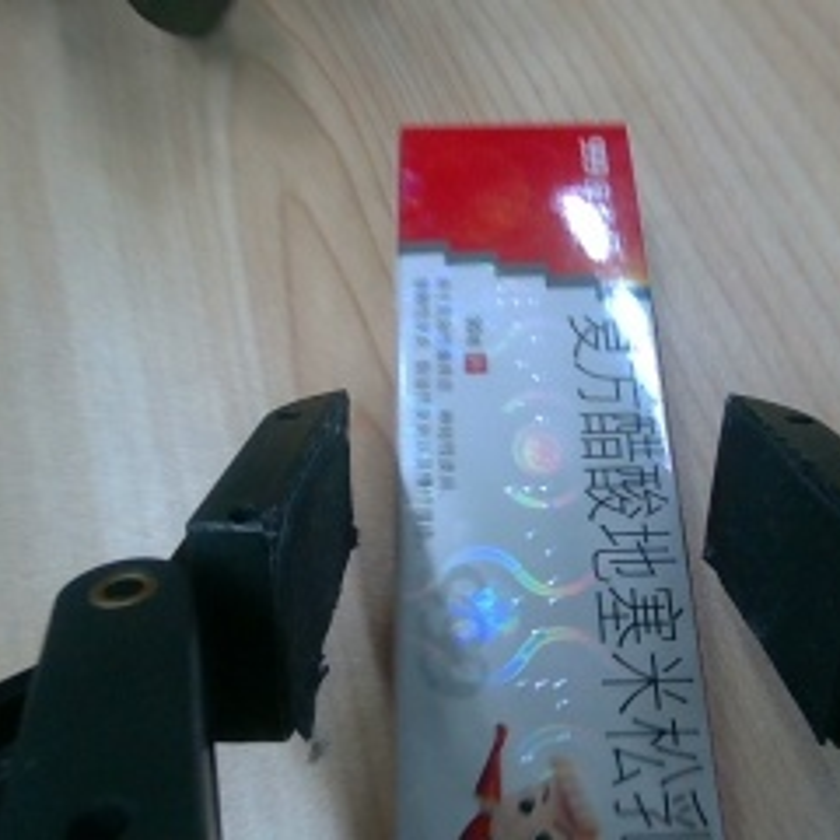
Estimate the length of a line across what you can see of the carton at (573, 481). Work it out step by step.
True size ~ 3.9 cm
Edge pixels: (400, 481), (677, 481)
Apparent size = 677 - 400 = 277 px
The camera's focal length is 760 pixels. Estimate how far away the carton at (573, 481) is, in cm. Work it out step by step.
Distance from the camera = focal length * true size / apparent size = 760 * 3.9 / 277 = 10.7 cm
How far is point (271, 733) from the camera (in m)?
0.074
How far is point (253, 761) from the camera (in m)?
0.115
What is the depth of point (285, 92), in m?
0.163
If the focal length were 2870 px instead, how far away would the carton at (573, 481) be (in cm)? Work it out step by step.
Distance from the camera = focal length * true size / apparent size = 2870 * 3.9 / 277 = 40.4 cm
